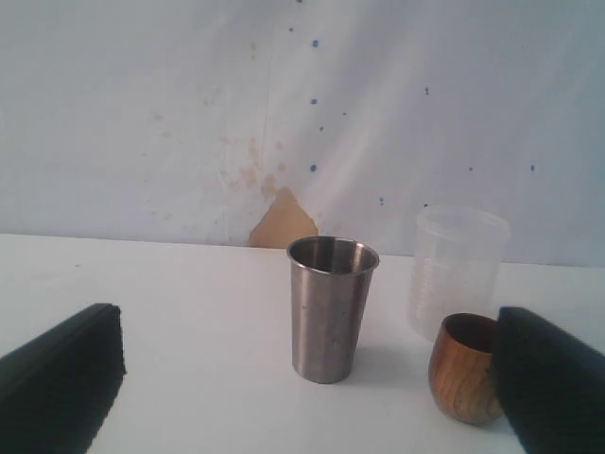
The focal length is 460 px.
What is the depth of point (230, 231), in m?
0.753
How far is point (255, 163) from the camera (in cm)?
72.0
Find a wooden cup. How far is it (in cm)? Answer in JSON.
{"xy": [464, 368], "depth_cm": 38.9}
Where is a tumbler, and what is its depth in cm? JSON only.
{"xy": [332, 307], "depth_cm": 41.2}
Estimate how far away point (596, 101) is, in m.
0.704
